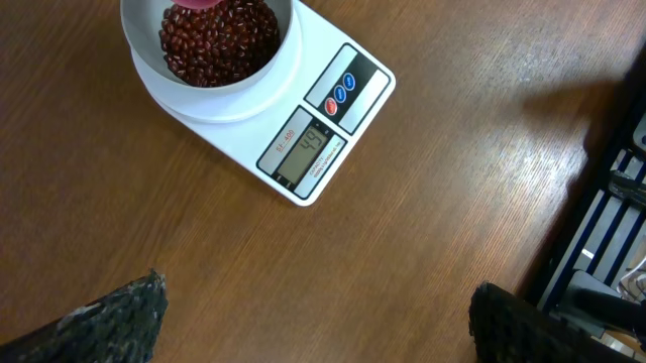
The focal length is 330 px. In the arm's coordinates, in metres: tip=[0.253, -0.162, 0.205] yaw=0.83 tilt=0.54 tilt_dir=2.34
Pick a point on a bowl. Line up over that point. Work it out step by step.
Bowl: at (135, 21)
Spot straight below the gripper: (313, 236)
Error right in the picture ≈ -0.134 m
Error up in the picture ≈ 0.162 m
Picture right, in the arm's axes = (cos(yaw), sin(yaw)) = (cos(0.83), sin(0.83)) = (0.675, 0.738)
Picture up, in the arm's axes = (-sin(yaw), cos(yaw)) = (-0.738, 0.675)
Move = error right × picture right + error up × picture up = -0.134 × (0.675, 0.738) + 0.162 × (-0.738, 0.675) = (-0.210, 0.010) m
Target = tip + move = (0.253, -0.162) + (-0.210, 0.010) = (0.043, -0.152) m
Length of the move = √((-0.210)² + 0.010²) = 0.210 m
Lined up already (within 0.02 m)? 0.210 ≥ 0.02, so no
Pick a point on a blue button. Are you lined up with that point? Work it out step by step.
Blue button: at (348, 79)
Spot straight below the gripper: (313, 236)
Error right in the picture ≈ 0.031 m
Error up in the picture ≈ 0.146 m
Picture right, in the arm's axes = (cos(yaw), sin(yaw)) = (cos(0.83), sin(0.83)) = (0.675, 0.738)
Picture up, in the arm's axes = (-sin(yaw), cos(yaw)) = (-0.738, 0.675)
Move = error right × picture right + error up × picture up = 0.031 × (0.675, 0.738) + 0.146 × (-0.738, 0.675) = (-0.087, 0.121) m
Target = tip + move = (0.253, -0.162) + (-0.087, 0.121) = (0.166, -0.041) m
Length of the move = √((-0.087)² + 0.121²) = 0.149 m
Lined up (within 0.02 m)? 0.149 ≥ 0.02, so no
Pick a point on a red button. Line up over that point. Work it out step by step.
Red button: at (330, 104)
Spot straight below the gripper: (313, 236)
Error right in the picture ≈ 0.013 m
Error up in the picture ≈ 0.122 m
Picture right, in the arm's axes = (cos(yaw), sin(yaw)) = (cos(0.83), sin(0.83)) = (0.675, 0.738)
Picture up, in the arm's axes = (-sin(yaw), cos(yaw)) = (-0.738, 0.675)
Move = error right × picture right + error up × picture up = 0.013 × (0.675, 0.738) + 0.122 × (-0.738, 0.675) = (-0.081, 0.092) m
Target = tip + move = (0.253, -0.162) + (-0.081, 0.092) = (0.172, -0.070) m
Length of the move = √((-0.081)² + 0.092²) = 0.123 m
Lined up already (within 0.02 m)? 0.123 ≥ 0.02, so no
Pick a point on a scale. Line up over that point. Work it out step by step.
Scale: at (286, 126)
Spot straight below the gripper: (313, 236)
Error right in the picture ≈ -0.026 m
Error up in the picture ≈ 0.100 m
Picture right, in the arm's axes = (cos(yaw), sin(yaw)) = (cos(0.83), sin(0.83)) = (0.675, 0.738)
Picture up, in the arm's axes = (-sin(yaw), cos(yaw)) = (-0.738, 0.675)
Move = error right × picture right + error up × picture up = -0.026 × (0.675, 0.738) + 0.100 × (-0.738, 0.675) = (-0.091, 0.048) m
Target = tip + move = (0.253, -0.162) + (-0.091, 0.048) = (0.162, -0.114) m
Length of the move = √((-0.091)² + 0.048²) = 0.103 m
Lined up already (within 0.02 m)? 0.103 ≥ 0.02, so no
